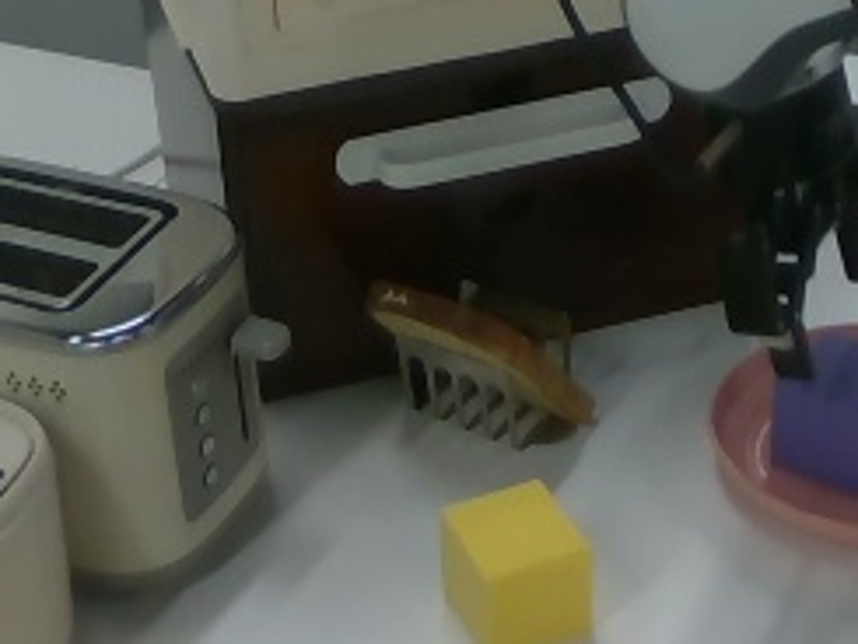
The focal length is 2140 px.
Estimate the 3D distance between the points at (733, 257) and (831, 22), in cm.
24.2
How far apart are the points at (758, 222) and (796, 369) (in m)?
0.089
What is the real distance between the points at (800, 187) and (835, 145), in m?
0.035
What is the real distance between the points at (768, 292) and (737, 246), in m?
0.029
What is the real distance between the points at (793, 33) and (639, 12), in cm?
7.6
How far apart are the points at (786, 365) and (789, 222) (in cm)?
8.2
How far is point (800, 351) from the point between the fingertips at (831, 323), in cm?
5.3
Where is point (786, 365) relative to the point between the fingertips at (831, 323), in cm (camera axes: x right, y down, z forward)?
-3.4, 2.1, -3.8
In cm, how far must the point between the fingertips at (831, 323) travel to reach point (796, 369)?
5.6
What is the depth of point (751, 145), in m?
1.091
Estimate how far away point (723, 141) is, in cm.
110.5
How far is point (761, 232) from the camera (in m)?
1.090
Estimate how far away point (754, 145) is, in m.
1.090
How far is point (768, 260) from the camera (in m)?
1.095
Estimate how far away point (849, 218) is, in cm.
118.9
